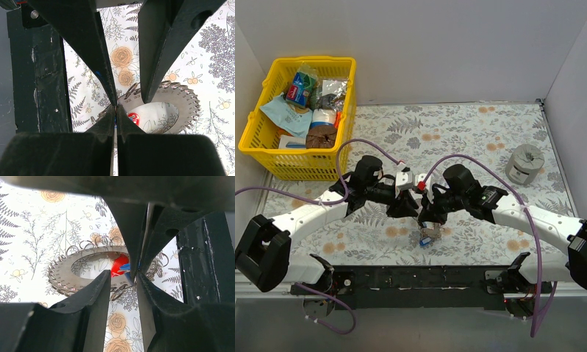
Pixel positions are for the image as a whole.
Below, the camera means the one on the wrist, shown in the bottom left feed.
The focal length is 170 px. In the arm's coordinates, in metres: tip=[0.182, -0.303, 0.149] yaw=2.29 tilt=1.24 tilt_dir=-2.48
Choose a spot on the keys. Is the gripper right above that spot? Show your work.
Keys: pixel (117, 266)
Where the gripper would land: (118, 280)
Gap right in the picture ≈ 0.012 m
Gap up in the picture ≈ 0.041 m
Picture right, in the arm's axes = (cos(yaw), sin(yaw)) = (cos(2.29), sin(2.29)) = (-0.659, 0.752)
Picture up, in the arm's axes = (-sin(yaw), cos(yaw)) = (-0.752, -0.659)
Move = gap right × picture right + gap up × picture up = 0.012 × (-0.659, 0.752) + 0.041 × (-0.752, -0.659) = (-0.039, -0.018) m
Goal = tip + move = (0.182, -0.303) + (-0.039, -0.018) = (0.143, -0.321) m
Length of the move = √((-0.039)² + (-0.018)²) = 0.043 m
Lined up (within 0.02 m)? 0.043 ≥ 0.02, so no
